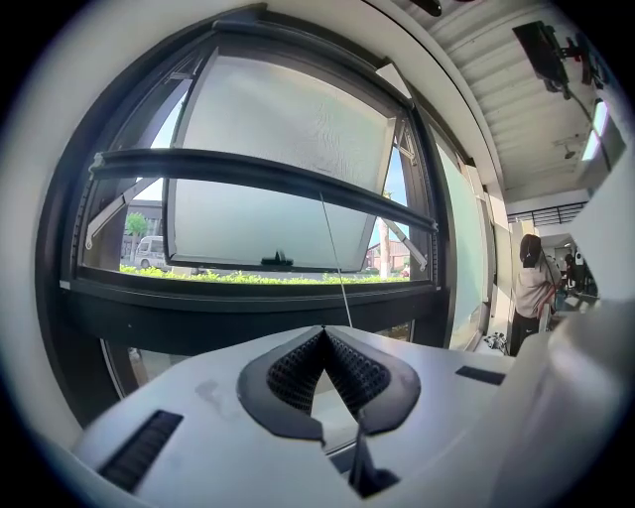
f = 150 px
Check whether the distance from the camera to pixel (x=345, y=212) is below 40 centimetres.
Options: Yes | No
No
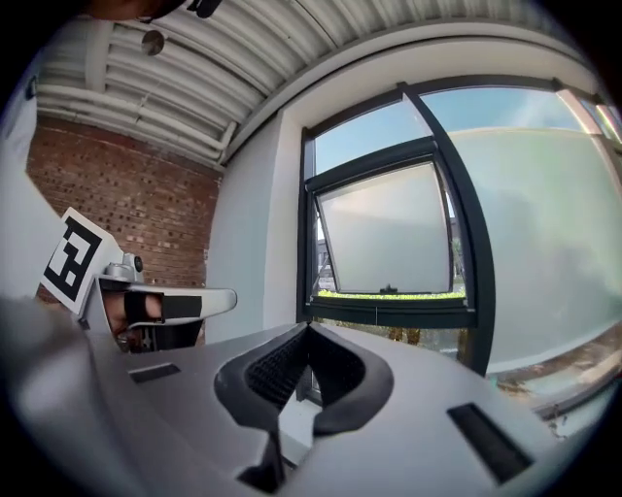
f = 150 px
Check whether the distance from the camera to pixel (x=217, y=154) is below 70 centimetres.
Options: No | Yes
No
